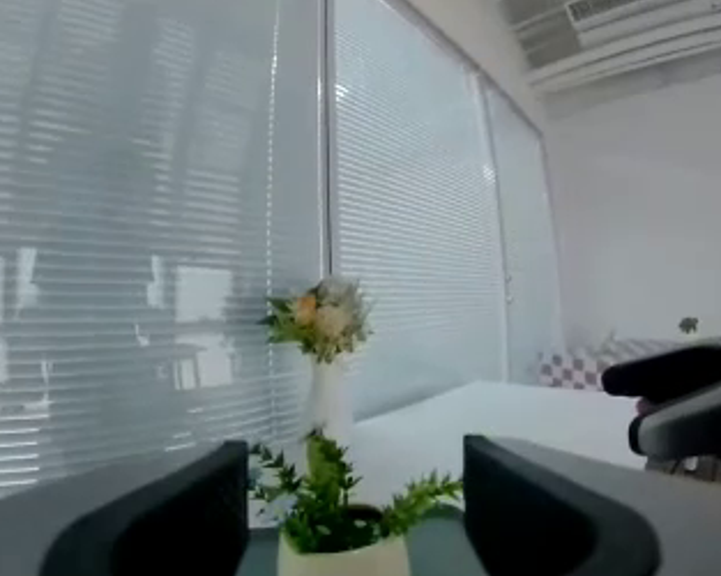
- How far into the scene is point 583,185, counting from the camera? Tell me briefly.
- Around 2531mm.
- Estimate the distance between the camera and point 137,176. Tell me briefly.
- Somewhere near 585mm.
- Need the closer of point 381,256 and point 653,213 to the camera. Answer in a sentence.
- Pretty sure it's point 381,256.
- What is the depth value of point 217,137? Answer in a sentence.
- I'd say 705mm.
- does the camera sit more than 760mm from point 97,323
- no
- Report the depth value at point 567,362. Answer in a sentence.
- The depth is 1765mm.
